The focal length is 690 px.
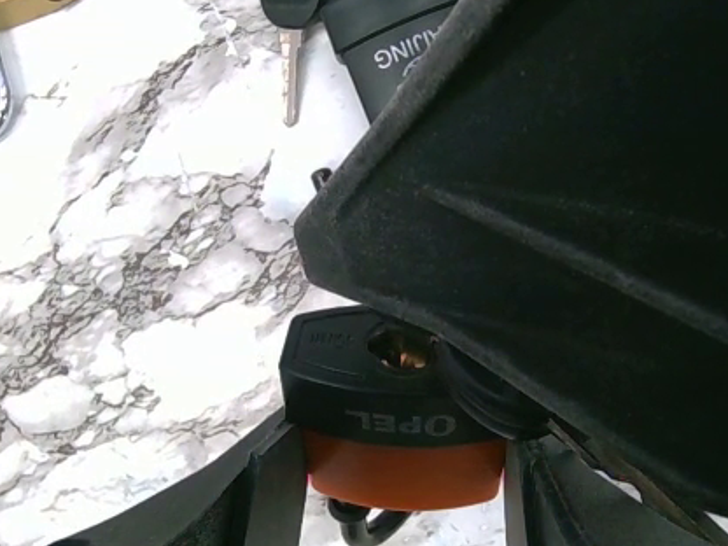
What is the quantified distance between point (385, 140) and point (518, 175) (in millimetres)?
19

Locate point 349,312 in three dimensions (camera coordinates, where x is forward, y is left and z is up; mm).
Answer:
(137, 3, -8)

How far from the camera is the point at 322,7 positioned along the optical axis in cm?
25.0

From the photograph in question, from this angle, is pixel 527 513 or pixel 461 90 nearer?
pixel 461 90

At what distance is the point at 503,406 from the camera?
119mm

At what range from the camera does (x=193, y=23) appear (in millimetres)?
291

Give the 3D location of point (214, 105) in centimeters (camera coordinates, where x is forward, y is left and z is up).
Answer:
(28.7, 5.9, 6.6)

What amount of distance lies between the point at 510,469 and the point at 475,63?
0.256 ft

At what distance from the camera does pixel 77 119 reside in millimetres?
300

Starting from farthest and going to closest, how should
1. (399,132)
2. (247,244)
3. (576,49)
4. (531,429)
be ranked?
(247,244)
(531,429)
(399,132)
(576,49)

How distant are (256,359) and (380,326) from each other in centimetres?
15.6

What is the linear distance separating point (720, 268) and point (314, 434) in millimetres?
86

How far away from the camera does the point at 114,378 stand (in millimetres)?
292

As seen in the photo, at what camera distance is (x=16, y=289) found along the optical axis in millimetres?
303

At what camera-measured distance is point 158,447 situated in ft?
0.94

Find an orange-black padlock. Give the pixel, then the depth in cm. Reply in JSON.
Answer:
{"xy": [371, 384], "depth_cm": 12.4}

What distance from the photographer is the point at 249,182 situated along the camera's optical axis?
0.928 ft

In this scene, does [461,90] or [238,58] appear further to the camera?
[238,58]
